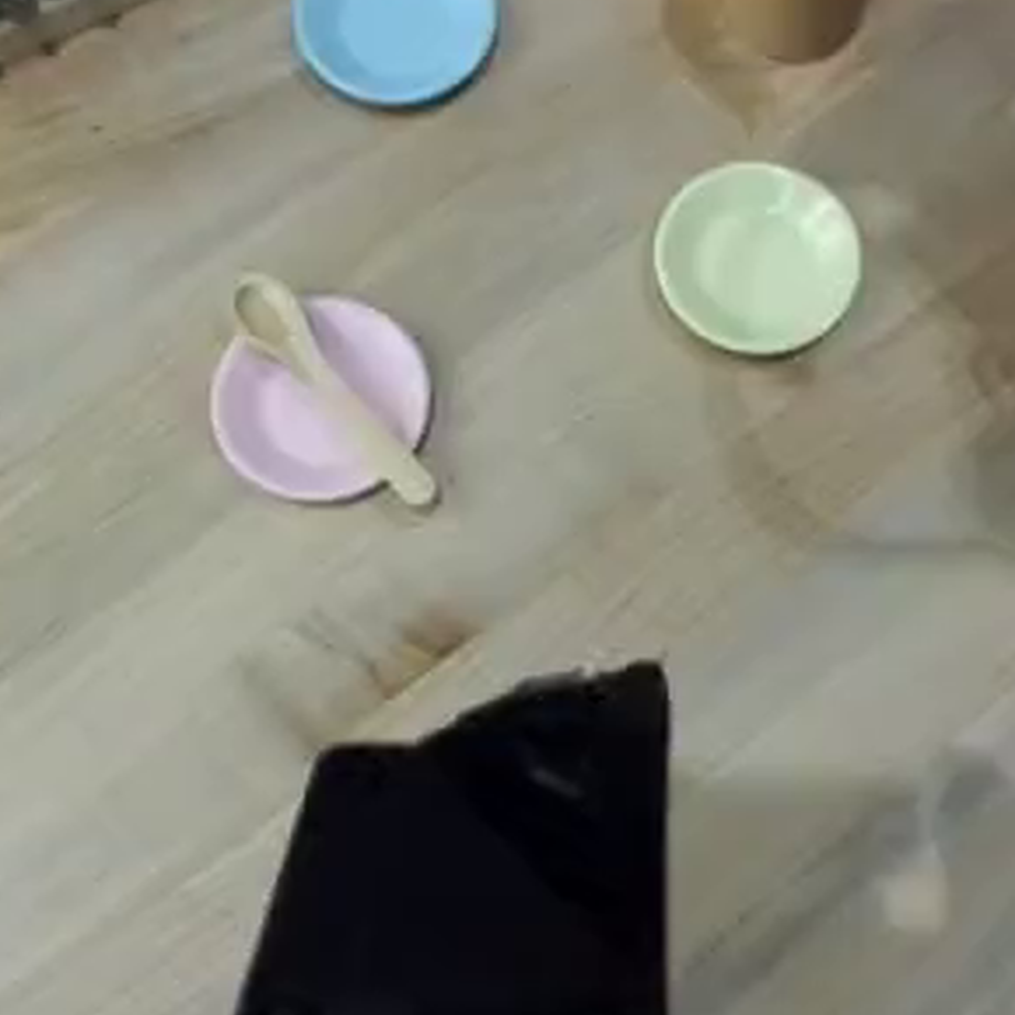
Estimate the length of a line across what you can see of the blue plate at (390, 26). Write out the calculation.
Physical size ≈ 7.6 cm
Edge pixels: (295, 40), (491, 40)
Apparent size = 491 - 295 = 196 px
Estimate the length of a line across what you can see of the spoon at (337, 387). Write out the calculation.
Physical size ≈ 11.0 cm
Edge pixels: (239, 286), (439, 492)
Apparent size = √((439 - 239)² + (492 - 286)²) = 287 px
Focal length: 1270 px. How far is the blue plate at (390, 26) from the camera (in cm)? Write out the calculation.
Depth = focal length · physical size / apparent size = 1270 · 7.6 / 196 = 49.2 cm
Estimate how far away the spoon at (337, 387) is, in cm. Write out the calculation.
Depth = focal length · physical size / apparent size = 1270 · 11.0 / 287 = 48.7 cm
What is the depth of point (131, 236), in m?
0.489
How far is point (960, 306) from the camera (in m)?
0.499
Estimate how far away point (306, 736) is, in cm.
45.2
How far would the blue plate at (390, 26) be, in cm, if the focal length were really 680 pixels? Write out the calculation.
Depth = focal length · physical size / apparent size = 680 · 7.6 / 196 = 26.4 cm
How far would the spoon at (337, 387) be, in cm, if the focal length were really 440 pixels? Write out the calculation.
Depth = focal length · physical size / apparent size = 440 · 11.0 / 287 = 16.9 cm
